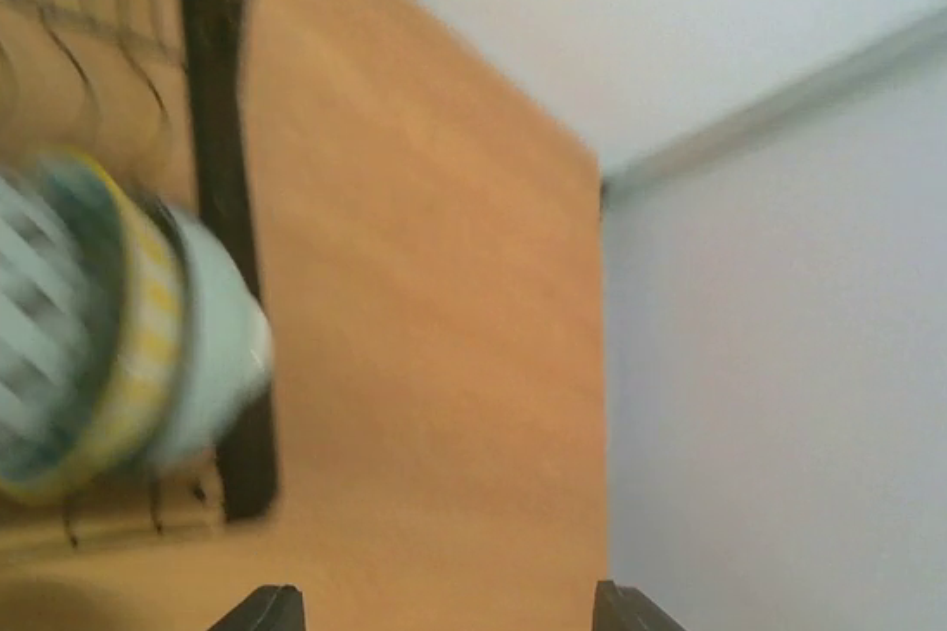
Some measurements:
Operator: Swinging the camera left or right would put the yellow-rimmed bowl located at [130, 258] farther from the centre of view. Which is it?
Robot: right
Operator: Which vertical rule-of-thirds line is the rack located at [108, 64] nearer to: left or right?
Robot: left
